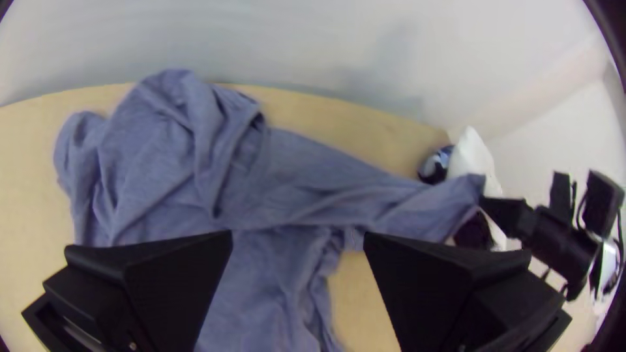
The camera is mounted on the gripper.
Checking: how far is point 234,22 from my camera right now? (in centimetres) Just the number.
22.5
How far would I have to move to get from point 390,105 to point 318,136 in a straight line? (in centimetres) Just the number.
30.6
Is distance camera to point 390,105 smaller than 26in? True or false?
true
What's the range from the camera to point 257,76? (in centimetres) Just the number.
33.2
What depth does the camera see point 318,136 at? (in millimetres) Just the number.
322
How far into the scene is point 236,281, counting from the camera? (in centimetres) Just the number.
20.4
